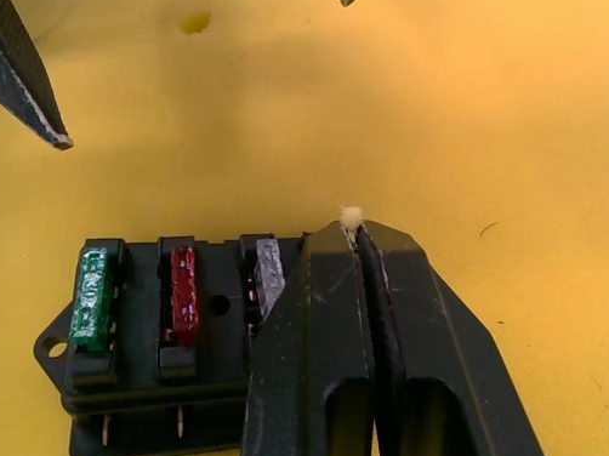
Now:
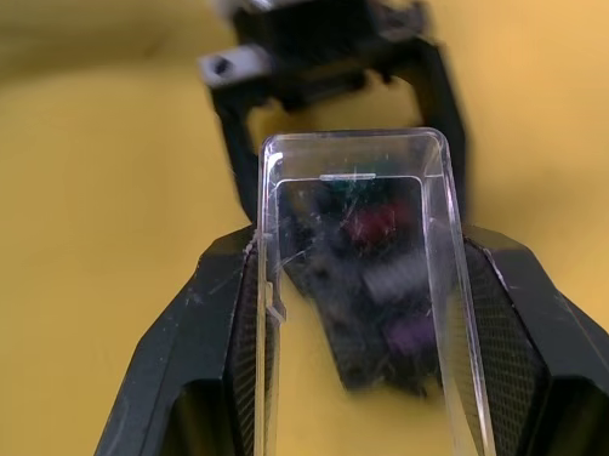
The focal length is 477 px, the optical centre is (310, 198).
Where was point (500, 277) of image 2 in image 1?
on the gripper
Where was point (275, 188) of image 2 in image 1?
moved
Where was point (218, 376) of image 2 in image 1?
on the gripper
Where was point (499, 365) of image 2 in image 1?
on the gripper
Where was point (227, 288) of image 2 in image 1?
on the gripper
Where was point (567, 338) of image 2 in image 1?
on the gripper
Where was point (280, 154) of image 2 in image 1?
moved
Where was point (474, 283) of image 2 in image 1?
on the gripper
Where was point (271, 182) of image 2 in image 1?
moved
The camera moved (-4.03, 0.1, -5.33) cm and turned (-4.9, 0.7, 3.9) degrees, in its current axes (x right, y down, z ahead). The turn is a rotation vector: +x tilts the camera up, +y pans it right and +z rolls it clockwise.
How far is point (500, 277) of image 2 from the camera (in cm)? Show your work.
Match in image 1: it moves with the camera, so can't triangulate
Depth ≈ 7.2 cm
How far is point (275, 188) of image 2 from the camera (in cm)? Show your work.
Match in image 1: it moved, so can't triangulate
Depth ≈ 10.0 cm
